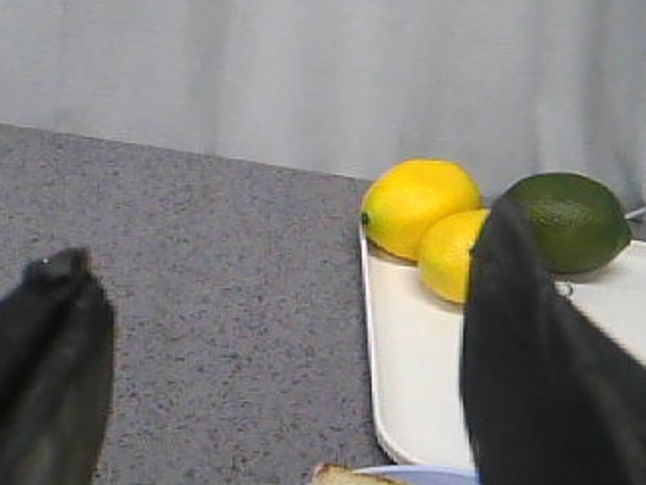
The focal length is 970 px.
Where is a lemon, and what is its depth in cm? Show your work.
Location: (420, 191)
Edge pixels: (371, 237), (460, 167)
Apparent span = √((460 − 371)² + (237 − 167)²) = 113 px
Physical span ≈ 7.6 cm
Distance from the camera = focal length × physical span / apparent span = 970 × 7.6 / 113 = 65.2 cm
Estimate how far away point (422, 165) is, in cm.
65.5
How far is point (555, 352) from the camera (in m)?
0.096
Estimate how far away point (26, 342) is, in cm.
9.0
